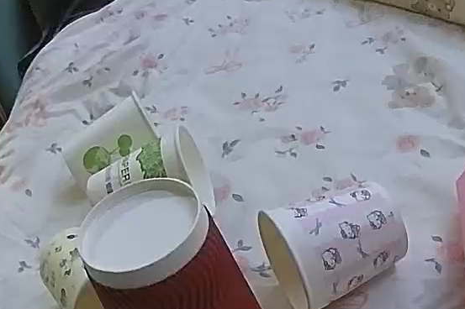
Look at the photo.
(1) Discarding the one that sits higher in the picture, which of the red ribbed paper cup at [182, 307] or the pink-and-white cartoon cup at [336, 243] is kept?
Solution: The red ribbed paper cup
(2) If the red ribbed paper cup at [182, 307] were nudged slightly rightward in the image, would it get farther sideways from the pink-and-white cartoon cup at [336, 243]?
Solution: No
(3) Reading the picture as a north-up map, is the pink-and-white cartoon cup at [336, 243] further north than the red ribbed paper cup at [182, 307]?
Solution: Yes
(4) In the camera image, which way does the gripper travel when it goes straight from the red ribbed paper cup at [182, 307] over to the pink-and-white cartoon cup at [336, 243]: left or right?
Solution: Right
